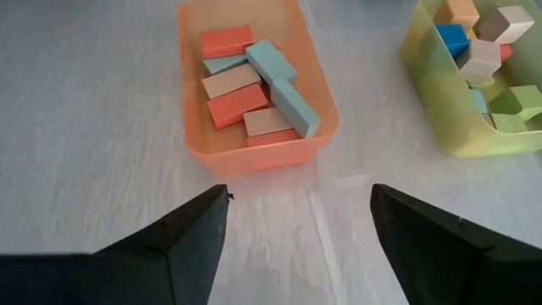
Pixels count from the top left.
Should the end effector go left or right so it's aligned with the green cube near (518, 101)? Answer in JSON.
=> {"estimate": "right"}
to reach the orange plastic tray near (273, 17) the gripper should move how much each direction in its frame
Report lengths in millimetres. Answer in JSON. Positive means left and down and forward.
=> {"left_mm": 7, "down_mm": -90, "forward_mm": 250}
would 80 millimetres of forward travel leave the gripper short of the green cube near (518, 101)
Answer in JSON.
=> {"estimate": true}
